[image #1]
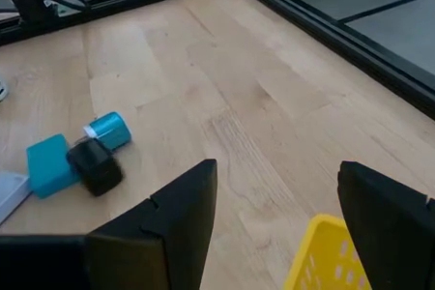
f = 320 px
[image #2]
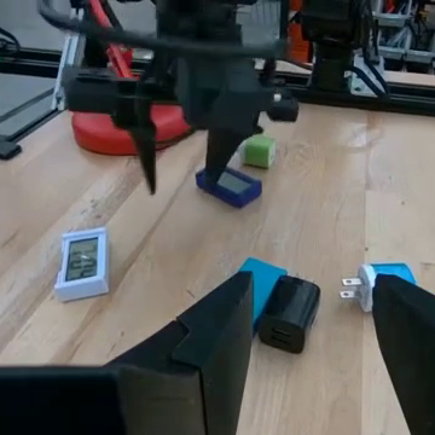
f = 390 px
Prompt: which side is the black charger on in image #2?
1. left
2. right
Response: 2

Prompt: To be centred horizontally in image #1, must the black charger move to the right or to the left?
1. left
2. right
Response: 2

